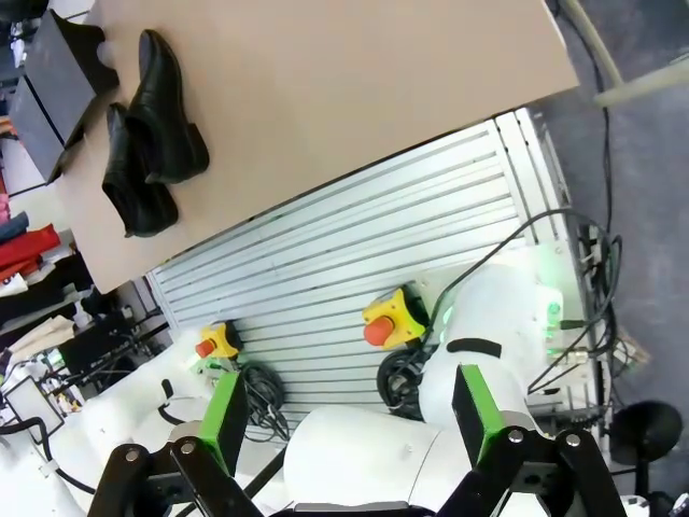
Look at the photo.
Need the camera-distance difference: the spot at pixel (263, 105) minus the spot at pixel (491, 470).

Along the optical axis, the spot at pixel (263, 105) is offset behind the spot at pixel (491, 470) by 396 mm.

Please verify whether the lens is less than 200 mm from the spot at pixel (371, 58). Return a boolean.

false

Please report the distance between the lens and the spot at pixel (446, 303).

The z-distance from the camera to the spot at pixel (446, 303) is 584 mm.

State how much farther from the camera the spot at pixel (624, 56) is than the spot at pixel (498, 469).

The camera's distance to the spot at pixel (624, 56) is greater than its distance to the spot at pixel (498, 469) by 748 mm.

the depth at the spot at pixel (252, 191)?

The spot at pixel (252, 191) sits 543 mm from the camera.

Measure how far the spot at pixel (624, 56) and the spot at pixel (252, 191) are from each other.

The actual distance between the spot at pixel (624, 56) and the spot at pixel (252, 191) is close to 1146 mm.

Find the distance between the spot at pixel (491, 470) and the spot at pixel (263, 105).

The vector from the spot at pixel (491, 470) to the spot at pixel (263, 105) has a length of 496 mm.

